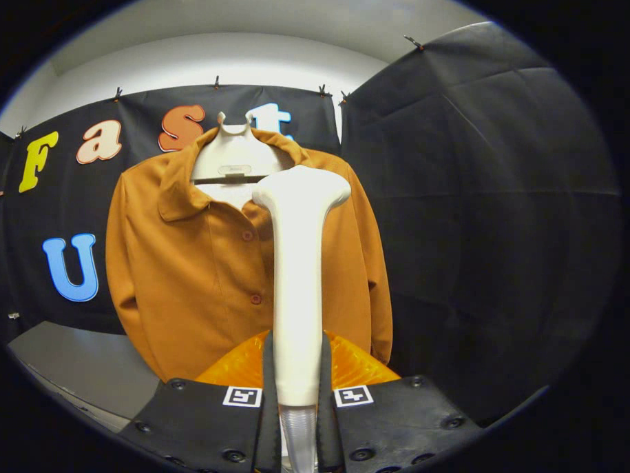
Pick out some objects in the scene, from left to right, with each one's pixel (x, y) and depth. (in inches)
- red letter: [180, 126], 30.1 in
- brown button jacket: [190, 274], 10.9 in
- white garment hanger: [234, 155], 12.8 in
- blue letter: [268, 116], 36.5 in

